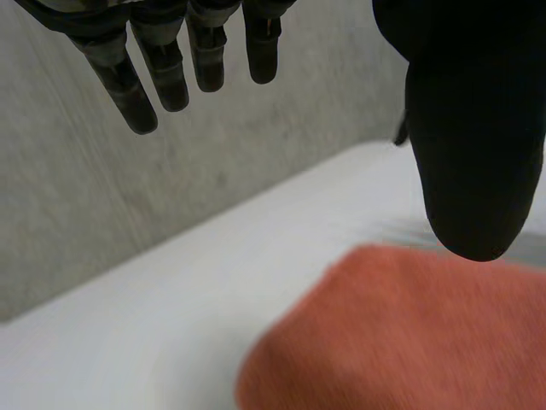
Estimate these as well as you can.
> Guess how far the orange cloth at (401, 334) is from the lens. Report lengths in centimeters.
Roughly 28.0 cm
> Depth estimate for point (477, 289), please. Report lengths in centimeters.
Roughly 30.1 cm
> What's the camera's distance to point (347, 43) (centimeters)?
Roughly 89.0 cm
> For point (350, 338) and point (348, 298), whose distance to the camera is larger?
Point (348, 298)
> Could you estimate how much farther point (215, 293) is from the camera than point (479, 337) (centimeters)?
Roughly 17.6 cm
